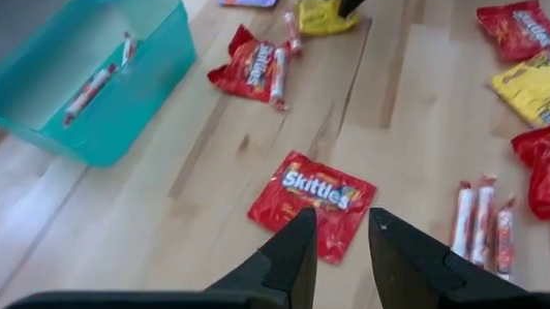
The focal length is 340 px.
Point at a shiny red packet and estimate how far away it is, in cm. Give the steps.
Position in the image: (312, 198)
Opposite edges: (268, 182), (357, 227)
Apparent span = √((357 - 268)² + (227 - 182)²) = 100 px
Actual span ≈ 8.4 cm
Distance from the camera = focal length · actual span / apparent span = 340 · 8.4 / 100 = 28.6 cm
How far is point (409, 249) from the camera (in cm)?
7.5
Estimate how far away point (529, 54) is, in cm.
33.2
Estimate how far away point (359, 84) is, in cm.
34.0
